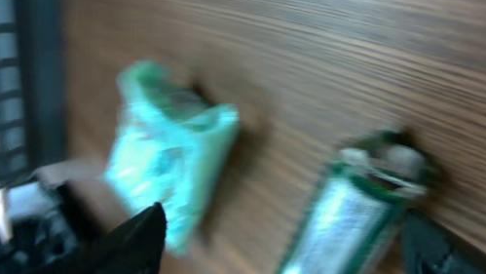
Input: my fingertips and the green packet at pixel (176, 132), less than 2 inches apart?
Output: no
